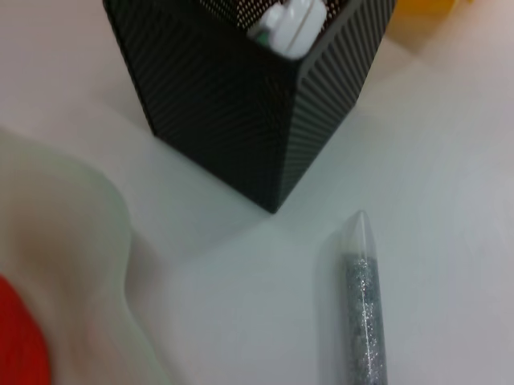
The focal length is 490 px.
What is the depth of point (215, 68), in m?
0.143
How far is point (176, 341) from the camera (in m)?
0.203
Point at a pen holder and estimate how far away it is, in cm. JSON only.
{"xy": [252, 112], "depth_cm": 15.3}
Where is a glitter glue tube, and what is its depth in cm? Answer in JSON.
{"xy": [366, 369], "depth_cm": 18.8}
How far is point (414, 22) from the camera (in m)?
0.264
